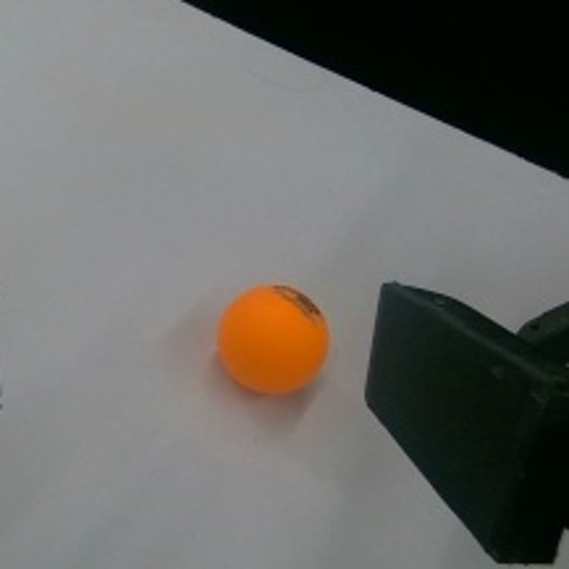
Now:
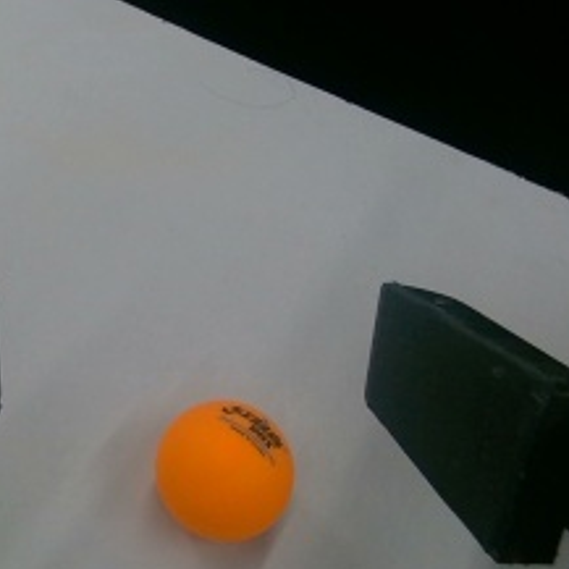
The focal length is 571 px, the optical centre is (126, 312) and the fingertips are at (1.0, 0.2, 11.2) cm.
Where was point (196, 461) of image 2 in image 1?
[254, 322]
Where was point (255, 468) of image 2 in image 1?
[301, 326]
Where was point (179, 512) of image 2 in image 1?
[237, 367]
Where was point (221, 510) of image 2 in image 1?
[273, 359]
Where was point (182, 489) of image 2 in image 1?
[240, 347]
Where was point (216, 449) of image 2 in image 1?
[269, 315]
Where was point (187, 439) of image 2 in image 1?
[245, 311]
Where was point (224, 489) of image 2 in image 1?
[276, 341]
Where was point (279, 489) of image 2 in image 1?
[318, 345]
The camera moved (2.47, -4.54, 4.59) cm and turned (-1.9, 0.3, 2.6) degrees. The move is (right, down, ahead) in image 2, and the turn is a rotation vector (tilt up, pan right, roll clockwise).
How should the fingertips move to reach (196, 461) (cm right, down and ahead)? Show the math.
Same point in image 1: (254, 322)
Lens distortion: small
Without the rotation = (254, 322) rotated by (1.9, -0.3, -2.6) degrees = (251, 297)
Disparity in y = 297 - 461 = -164 px
Pixels from centre = 297 - 312 = -15 px
Depth = (focal length × move down - pixels from centre × move ahead) / disparity = (571 × (-4.54) - (-15) × 4.59) / (-164) = (-2592.34 - (-68.85)) / (-164) = -2523.49 / (-164) = 15.4 cm
Right of the camera = (x - centre x) × depth / focal length = (196 - 126) × 15.4 / 571 = 1.9 cm
Down from the camera = (y - centre y) × depth / focal length = (461 - 312) × 15.4 / 571 = 4.0 cm
From the fingertips = (right, down, depth) - fingertips = (1.9, 4.0, 15.4) - (1.0, 0.2, 11.2) = (0.9, 3.8, 4.2) cm
If I closed now, would that point be between the fingertips? no
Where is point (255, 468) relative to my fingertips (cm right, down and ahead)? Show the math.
Same point in image 1: (301, 326)
Lens distortion: small
Without the rotation = (301, 326) rotated by (1.9, -0.3, -2.6) degrees = (298, 299)
Disparity in y = 299 - 468 = -169 px
Pixels from centre = 299 - 312 = -13 px
Depth = (focal length × move down - pixels from centre × move ahead) / disparity = (571 × (-4.54) - (-13) × 4.59) / (-169) = (-2592.34 - (-59.67)) / (-169) = -2532.67 / (-169) = 15.0 cm
Right of the camera = (x - centre x) × depth / focal length = (255 - 126) × 15.0 / 571 = 3.4 cm
Down from the camera = (y - centre y) × depth / focal length = (468 - 312) × 15.0 / 571 = 4.1 cm
From the fingertips = (right, down, depth) - fingertips = (3.4, 4.1, 15.0) - (1.0, 0.2, 11.2) = (2.4, 3.9, 3.8) cm
If I closed now, would that point be between the fingertips? no
